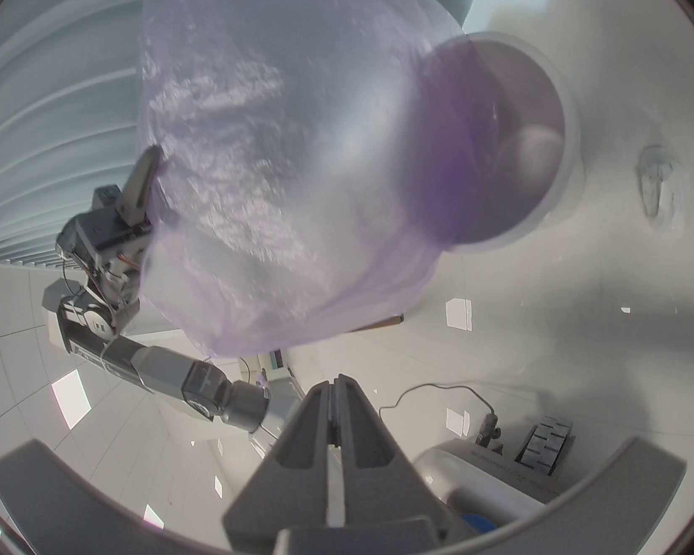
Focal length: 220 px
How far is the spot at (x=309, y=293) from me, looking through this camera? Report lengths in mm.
173 mm.
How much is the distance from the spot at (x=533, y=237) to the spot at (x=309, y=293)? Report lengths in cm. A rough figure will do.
35 cm.
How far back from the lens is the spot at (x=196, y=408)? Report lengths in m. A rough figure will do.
0.27 m.
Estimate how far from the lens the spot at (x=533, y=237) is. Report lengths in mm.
277 mm.
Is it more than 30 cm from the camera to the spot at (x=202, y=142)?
Nope.
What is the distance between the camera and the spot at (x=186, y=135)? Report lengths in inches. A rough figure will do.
5 in.
